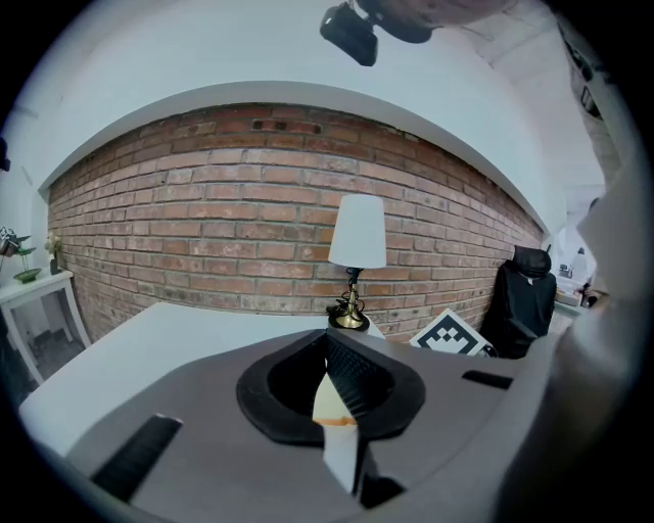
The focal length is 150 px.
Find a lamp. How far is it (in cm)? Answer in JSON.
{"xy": [358, 249], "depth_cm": 35.1}
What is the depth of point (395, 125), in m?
0.39
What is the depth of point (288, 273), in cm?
47.0
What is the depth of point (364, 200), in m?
0.34
